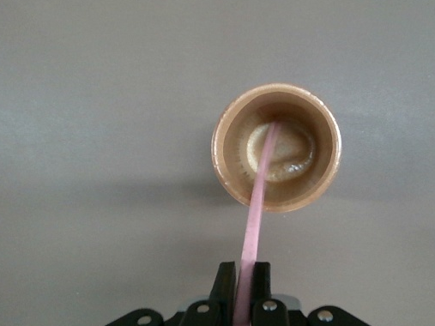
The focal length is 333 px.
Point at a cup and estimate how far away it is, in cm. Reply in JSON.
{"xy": [276, 90], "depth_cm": 21.2}
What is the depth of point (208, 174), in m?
0.337
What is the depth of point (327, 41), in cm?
32.6
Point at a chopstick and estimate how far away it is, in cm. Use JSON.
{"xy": [256, 201], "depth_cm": 19.9}
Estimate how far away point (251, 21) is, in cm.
33.0
